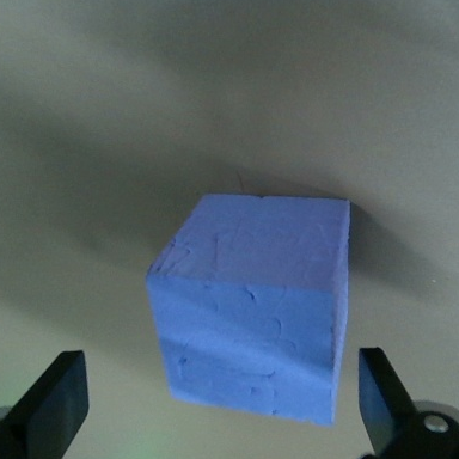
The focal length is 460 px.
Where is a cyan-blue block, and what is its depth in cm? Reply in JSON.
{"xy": [248, 286], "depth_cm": 14.3}
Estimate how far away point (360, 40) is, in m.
0.15
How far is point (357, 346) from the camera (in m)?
0.21
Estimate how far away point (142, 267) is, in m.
0.23
